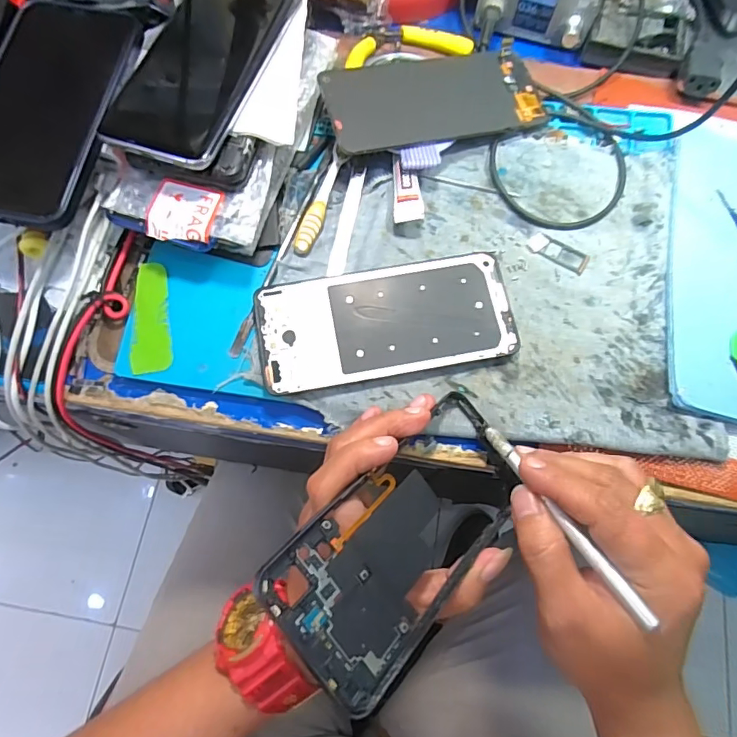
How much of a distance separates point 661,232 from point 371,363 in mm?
216

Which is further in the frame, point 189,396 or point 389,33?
point 389,33

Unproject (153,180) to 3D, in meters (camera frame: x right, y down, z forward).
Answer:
(-0.132, -0.116, 0.300)

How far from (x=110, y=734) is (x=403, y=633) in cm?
17.9

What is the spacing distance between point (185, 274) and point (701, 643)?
1.23 meters

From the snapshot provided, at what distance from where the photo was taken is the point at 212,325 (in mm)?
309

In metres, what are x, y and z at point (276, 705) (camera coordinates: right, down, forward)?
(-0.050, 0.183, 0.265)

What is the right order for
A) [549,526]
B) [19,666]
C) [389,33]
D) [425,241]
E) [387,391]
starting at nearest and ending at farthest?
1. [549,526]
2. [387,391]
3. [425,241]
4. [389,33]
5. [19,666]

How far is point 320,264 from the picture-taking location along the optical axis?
1.062 ft

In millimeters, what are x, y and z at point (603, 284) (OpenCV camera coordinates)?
(155, -55, 321)

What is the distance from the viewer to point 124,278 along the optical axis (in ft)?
1.04

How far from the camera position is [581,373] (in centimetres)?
30.2

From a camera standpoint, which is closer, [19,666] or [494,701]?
[494,701]

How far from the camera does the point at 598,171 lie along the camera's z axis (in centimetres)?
34.4

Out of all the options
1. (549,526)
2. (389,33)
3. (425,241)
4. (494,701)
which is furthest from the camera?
(494,701)

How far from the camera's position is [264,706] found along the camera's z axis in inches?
10.38

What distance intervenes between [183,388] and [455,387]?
0.549 ft

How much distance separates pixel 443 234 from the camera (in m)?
0.33

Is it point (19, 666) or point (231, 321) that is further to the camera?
point (19, 666)

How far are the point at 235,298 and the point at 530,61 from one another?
0.992ft

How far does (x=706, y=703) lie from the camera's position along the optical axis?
974mm

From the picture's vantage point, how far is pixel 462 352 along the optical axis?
30.0 cm

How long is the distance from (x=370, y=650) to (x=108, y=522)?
3.285ft
